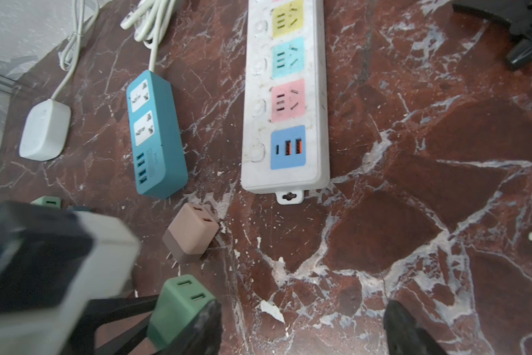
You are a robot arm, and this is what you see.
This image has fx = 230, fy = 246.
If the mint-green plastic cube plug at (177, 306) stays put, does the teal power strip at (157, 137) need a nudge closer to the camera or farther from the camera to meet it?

closer

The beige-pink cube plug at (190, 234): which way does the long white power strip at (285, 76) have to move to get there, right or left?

left

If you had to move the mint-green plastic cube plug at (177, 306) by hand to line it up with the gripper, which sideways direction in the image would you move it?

right

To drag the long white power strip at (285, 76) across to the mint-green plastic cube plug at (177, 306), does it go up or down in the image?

down

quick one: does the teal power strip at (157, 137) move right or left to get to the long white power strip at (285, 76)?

right

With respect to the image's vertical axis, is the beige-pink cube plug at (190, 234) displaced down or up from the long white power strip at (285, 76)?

down

